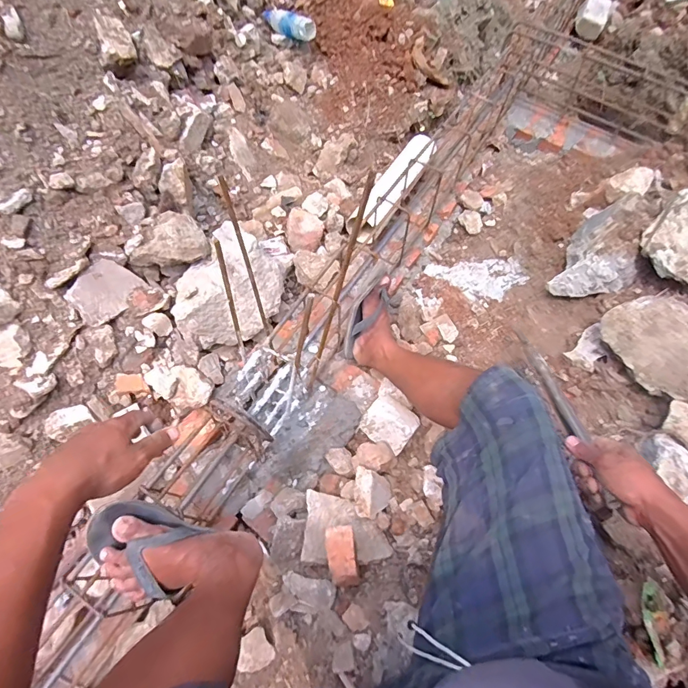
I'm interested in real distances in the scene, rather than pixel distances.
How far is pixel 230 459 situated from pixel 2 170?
0.701m

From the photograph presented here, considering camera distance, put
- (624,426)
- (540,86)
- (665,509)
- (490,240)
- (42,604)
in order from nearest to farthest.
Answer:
(42,604), (665,509), (624,426), (490,240), (540,86)

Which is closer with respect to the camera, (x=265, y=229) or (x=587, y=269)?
(x=587, y=269)

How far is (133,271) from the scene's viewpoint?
92.4 centimetres

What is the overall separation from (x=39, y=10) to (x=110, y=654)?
1.193m

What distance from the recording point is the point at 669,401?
727 mm

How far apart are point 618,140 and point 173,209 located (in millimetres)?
1358

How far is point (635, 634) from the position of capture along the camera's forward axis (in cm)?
57.5

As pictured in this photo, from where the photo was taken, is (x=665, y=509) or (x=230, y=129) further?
(x=230, y=129)

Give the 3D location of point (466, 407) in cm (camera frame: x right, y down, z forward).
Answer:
(18.8, 9.7, 64.6)

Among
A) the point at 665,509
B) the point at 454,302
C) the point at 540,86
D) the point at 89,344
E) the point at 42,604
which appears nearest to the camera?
the point at 42,604

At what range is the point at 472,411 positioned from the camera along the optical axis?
2.046 feet

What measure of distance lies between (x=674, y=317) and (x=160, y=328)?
971mm

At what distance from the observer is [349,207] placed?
3.715 feet

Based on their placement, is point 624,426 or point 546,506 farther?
point 624,426

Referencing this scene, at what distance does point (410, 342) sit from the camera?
1.011 m

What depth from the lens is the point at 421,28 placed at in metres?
1.237

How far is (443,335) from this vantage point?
1.009m

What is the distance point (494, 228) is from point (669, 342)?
58.3cm

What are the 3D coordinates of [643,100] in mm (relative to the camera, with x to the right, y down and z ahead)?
(908, -737, 1278)

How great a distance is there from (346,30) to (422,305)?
0.859 metres

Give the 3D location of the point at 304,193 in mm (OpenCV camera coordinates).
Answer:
(-107, -409, 1144)

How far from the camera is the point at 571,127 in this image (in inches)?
54.41
